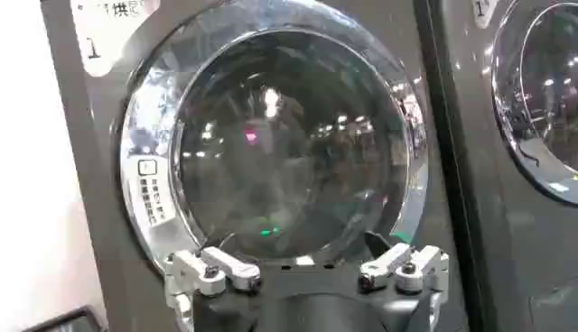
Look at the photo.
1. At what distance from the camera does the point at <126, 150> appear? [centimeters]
41.4
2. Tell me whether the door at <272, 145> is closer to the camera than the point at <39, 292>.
Yes.
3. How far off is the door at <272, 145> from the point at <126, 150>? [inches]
9.6
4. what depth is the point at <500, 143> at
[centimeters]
67.4
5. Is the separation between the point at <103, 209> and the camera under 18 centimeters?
No.
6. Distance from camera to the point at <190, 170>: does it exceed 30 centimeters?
Yes.
